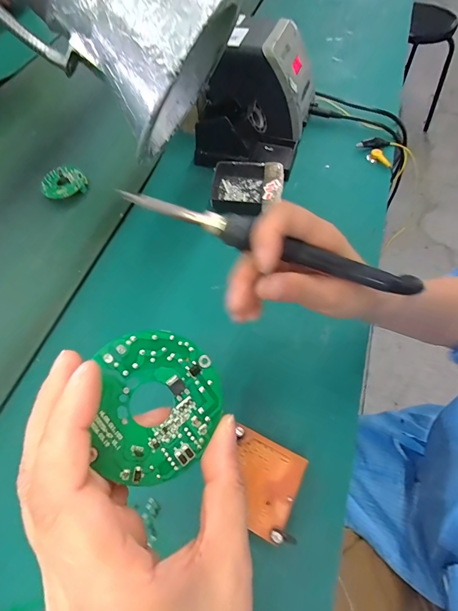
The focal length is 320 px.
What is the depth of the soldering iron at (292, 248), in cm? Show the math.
Edge pixels: (121, 196), (423, 282)
Actual size across the line of sight ≈ 20.0 cm
Apparent size = √((423 - 121)² + (282 - 196)²) = 314 px
Depth = focal length × actual size / apparent size = 320 × 20.0 / 314 = 20.4 cm
